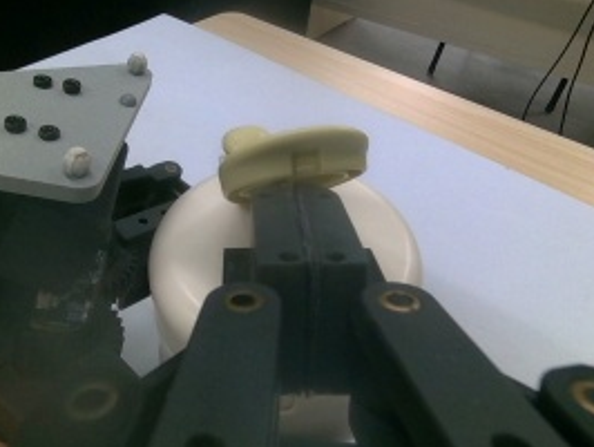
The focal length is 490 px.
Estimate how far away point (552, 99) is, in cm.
164.0
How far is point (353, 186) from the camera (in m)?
0.149
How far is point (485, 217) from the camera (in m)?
0.304
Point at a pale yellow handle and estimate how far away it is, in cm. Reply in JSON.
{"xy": [293, 162], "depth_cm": 10.7}
